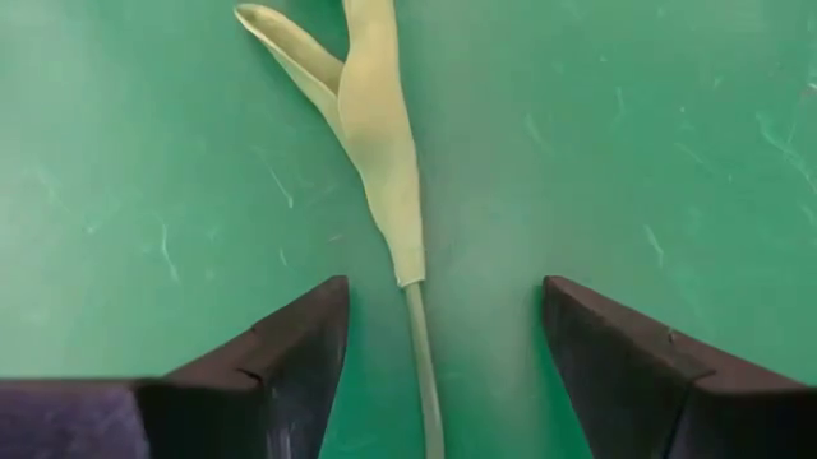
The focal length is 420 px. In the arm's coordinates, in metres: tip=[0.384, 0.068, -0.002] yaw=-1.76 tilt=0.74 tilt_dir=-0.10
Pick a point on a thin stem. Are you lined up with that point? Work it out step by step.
Thin stem: pixel (421, 351)
Going straight down, the gripper lands at: (446, 300)
Gap right in the image: about -0.007 m
Gap up in the image: about -0.013 m
Image right, in the arm's axes = (cos(yaw), sin(yaw)) = (cos(-1.76), sin(-1.76)) = (-0.188, -0.982)
Image up, in the arm's axes = (-sin(yaw), cos(yaw)) = (0.982, -0.188)
Move = gap right * image right + gap up * image up = -0.007 * (-0.188, -0.982) + (-0.013) * (0.982, -0.188) = (-0.011, 0.009) m
Goal = tip + move = (0.384, 0.068) + (-0.011, 0.009) = (0.373, 0.077) m
Length of the move = sqrt((-0.011)^2 + 0.009^2) = 0.014 m
Lined up (within 0.02 m)? 0.014 < 0.02, so yes
